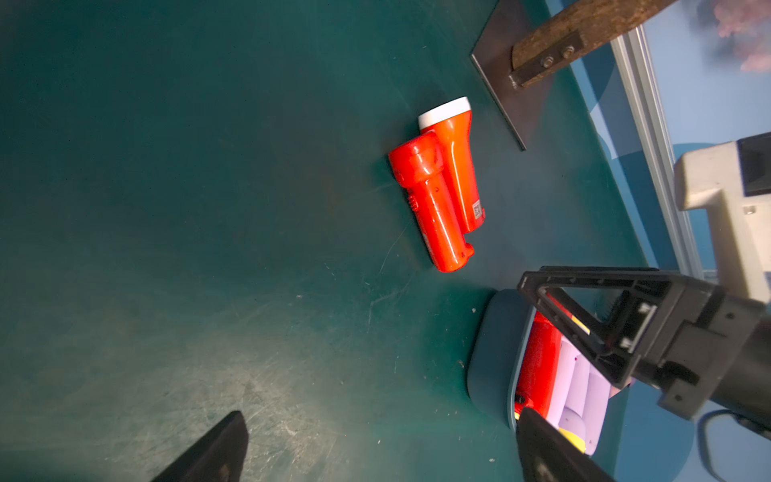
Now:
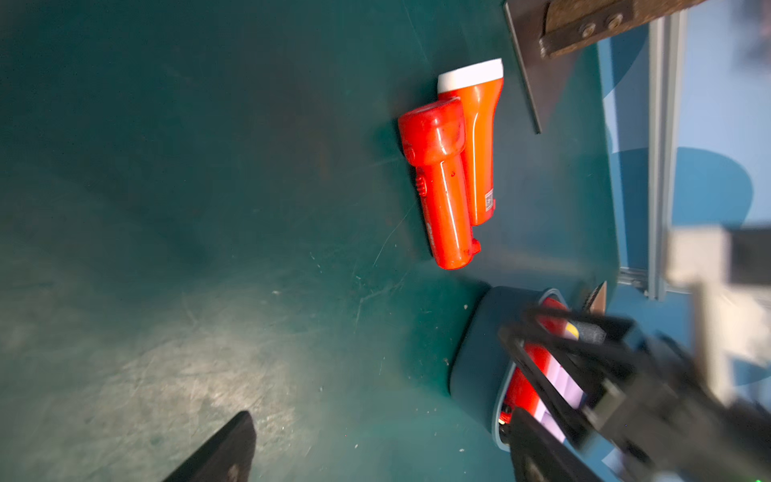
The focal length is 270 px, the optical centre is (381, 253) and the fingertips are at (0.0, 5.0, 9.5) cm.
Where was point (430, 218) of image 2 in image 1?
[425, 229]
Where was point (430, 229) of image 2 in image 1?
[426, 239]
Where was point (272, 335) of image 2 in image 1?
[298, 332]
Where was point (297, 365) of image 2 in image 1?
[319, 359]
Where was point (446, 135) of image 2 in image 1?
[426, 160]
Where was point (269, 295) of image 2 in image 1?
[294, 298]
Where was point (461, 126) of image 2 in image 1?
[437, 151]
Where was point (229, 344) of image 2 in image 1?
[265, 339]
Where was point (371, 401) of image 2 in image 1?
[389, 397]
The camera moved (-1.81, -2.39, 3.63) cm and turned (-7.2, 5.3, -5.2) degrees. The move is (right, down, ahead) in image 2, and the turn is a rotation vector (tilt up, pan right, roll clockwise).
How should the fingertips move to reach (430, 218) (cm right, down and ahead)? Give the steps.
Match in image 1: (425, 229)
Lens distortion: small
Corrected for the turn = (425, 229) rotated by (7.2, -5.3, 5.2) degrees = (404, 198)
Parallax in x = 404 - 430 = -26 px
Pixels from centre = 404 - 381 = 23 px
Depth = (focal length · move right - pixels from centre · move ahead) / parallax = (270 · (-1.81) - 23 · 3.63) / (-26) = (-488.7 - 83.49) / (-26) = -572.19 / (-26) = 22.0 cm
Right of the camera ≈ 4.0 cm
Down from the camera ≈ -2.7 cm
Offset = (right, down, depth) - fingertips = (4.0, -2.7, 22.0) - (0.0, 5.0, 9.5) = (4.0, -7.7, 12.5) cm
Between the fingers? no
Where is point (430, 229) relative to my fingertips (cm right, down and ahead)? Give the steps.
Match in image 1: (426, 239)
Lens distortion: small
Corrected for the turn = (426, 239) rotated by (7.2, -5.3, 5.2) degrees = (404, 208)
Parallax in x = 404 - 430 = -26 px
Pixels from centre = 404 - 381 = 23 px
Depth = (focal length · move right - pixels from centre · move ahead) / parallax = (270 · (-1.81) - 23 · 3.63) / (-26) = (-488.7 - 83.49) / (-26) = -572.19 / (-26) = 22.0 cm
Right of the camera = (x - centre x) · depth / focal length = (430 - 381) · 22.0 / 270 = 4.0 cm
Down from the camera = (y - centre y) · depth / focal length = (229 - 253) · 22.0 / 270 = -2.0 cm
Offset = (right, down, depth) - fingertips = (4.0, -2.0, 22.0) - (0.0, 5.0, 9.5) = (4.0, -7.0, 12.5) cm
Between the fingers? no
